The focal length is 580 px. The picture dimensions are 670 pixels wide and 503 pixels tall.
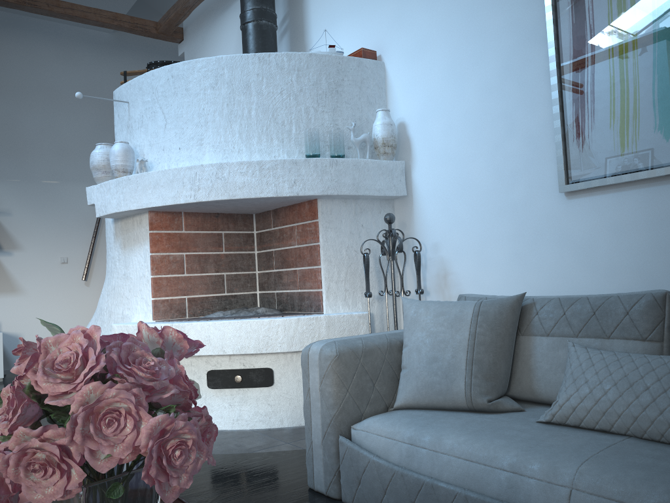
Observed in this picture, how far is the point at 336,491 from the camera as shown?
226 cm

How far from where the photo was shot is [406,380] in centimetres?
230

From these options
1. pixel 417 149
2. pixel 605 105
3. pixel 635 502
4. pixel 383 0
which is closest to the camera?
pixel 635 502

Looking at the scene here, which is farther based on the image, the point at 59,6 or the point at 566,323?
the point at 59,6

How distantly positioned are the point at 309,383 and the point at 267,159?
1.68 metres

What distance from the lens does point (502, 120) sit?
10.3ft

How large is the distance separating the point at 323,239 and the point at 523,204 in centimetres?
120

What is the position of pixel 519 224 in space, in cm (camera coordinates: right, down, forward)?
(98, -14, 308)

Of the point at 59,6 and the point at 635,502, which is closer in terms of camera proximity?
the point at 635,502

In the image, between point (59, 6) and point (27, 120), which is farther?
point (27, 120)

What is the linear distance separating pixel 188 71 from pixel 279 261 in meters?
1.36

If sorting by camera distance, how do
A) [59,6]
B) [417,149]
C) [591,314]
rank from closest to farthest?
[591,314]
[417,149]
[59,6]

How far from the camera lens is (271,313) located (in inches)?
149

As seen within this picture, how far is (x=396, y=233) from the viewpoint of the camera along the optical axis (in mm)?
3341

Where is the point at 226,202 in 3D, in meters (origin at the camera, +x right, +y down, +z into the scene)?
(-0.66, -0.30, 3.56)

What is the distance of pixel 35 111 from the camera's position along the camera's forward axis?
6.98 metres

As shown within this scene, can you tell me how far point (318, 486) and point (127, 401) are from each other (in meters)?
2.00

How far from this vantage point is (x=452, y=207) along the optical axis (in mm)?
3450

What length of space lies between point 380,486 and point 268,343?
4.89 feet

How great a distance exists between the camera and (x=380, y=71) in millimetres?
3884

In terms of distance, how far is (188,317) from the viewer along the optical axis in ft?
12.6

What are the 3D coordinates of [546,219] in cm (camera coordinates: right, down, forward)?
(108, -16, 295)

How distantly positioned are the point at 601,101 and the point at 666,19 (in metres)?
0.40
